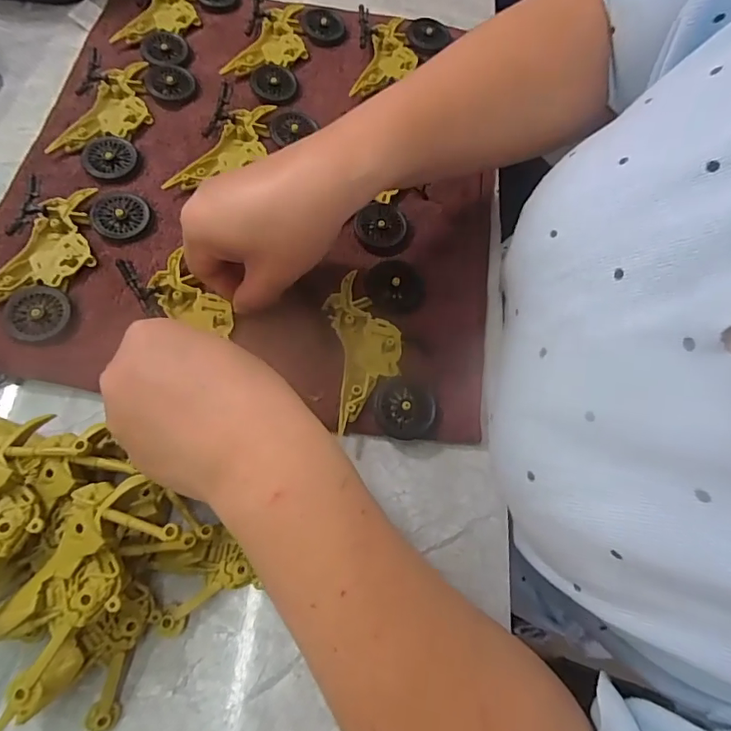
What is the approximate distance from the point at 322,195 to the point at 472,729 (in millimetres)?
227

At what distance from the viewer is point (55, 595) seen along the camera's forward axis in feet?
0.745

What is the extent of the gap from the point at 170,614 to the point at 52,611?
5.2 cm

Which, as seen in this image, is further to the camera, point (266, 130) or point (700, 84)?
point (266, 130)

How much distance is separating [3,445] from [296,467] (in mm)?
152

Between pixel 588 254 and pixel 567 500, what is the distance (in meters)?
0.110

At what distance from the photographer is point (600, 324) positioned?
0.214 metres

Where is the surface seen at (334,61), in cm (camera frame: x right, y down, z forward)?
(-2.7, -26.4, 42.2)

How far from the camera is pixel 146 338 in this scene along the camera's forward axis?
0.218 metres

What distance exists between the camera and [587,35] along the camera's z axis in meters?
0.264

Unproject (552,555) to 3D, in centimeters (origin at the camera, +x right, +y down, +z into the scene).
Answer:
(8.9, 9.0, 23.9)

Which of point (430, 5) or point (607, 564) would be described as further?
point (430, 5)

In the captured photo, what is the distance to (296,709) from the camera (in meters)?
0.252

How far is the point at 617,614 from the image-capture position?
0.217m

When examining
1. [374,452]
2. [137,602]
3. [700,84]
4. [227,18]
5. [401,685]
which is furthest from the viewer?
[227,18]

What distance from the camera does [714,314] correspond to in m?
0.177

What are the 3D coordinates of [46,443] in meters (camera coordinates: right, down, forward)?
(-0.156, 0.038, 0.249)

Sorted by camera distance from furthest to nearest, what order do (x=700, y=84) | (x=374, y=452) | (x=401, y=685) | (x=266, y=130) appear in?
(x=266, y=130) > (x=374, y=452) > (x=700, y=84) > (x=401, y=685)

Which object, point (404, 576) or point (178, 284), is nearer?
point (404, 576)

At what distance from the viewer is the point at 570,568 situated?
22.9 centimetres

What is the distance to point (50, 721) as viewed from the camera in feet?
0.791

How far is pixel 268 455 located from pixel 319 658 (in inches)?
3.06

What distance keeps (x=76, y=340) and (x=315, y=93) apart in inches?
10.44
